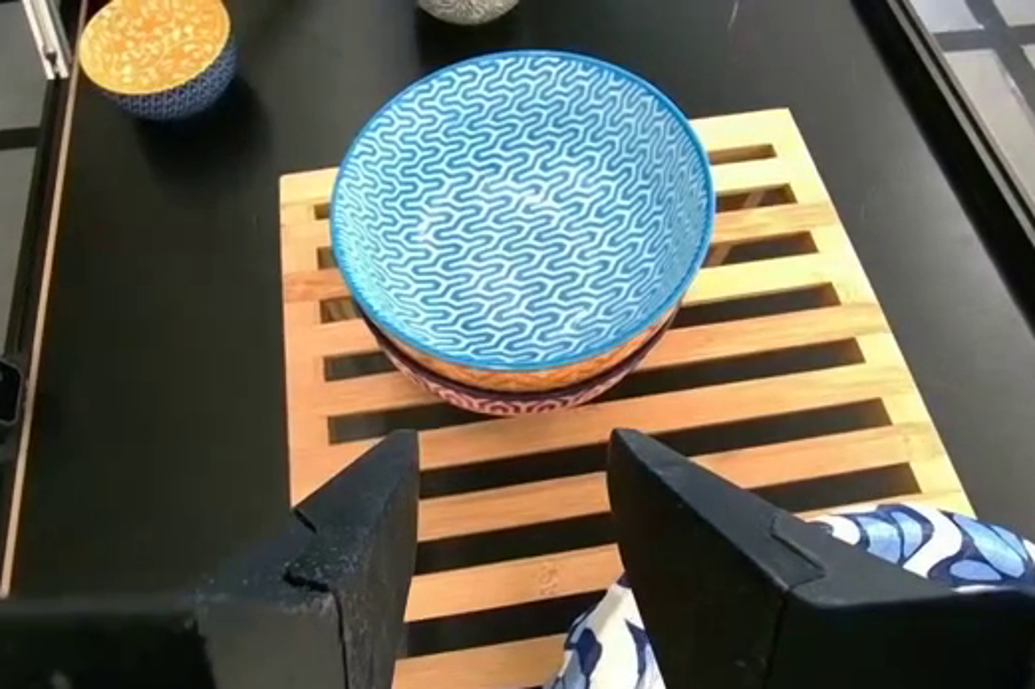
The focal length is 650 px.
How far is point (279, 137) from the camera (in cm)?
52.4
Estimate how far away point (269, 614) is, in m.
0.045
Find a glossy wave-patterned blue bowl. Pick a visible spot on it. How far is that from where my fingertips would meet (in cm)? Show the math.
Where the fingertips would meet: pixel (532, 465), depth ≈ 10.9 cm
Glossy wave-patterned blue bowl: pixel (519, 199), depth ≈ 22.3 cm
Forward = object depth - fingertip depth = 22.3 - 10.9 = 11.4 cm
Right of the fingertips ≈ 0.6 cm
Down from the fingertips ≈ -7.2 cm
Total distance = sqrt(forward^2 + right^2 + down^2) = sqrt(11.4^2 + 0.6^2 + (-7.2)^2) = 13.5 cm
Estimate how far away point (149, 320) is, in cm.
45.8
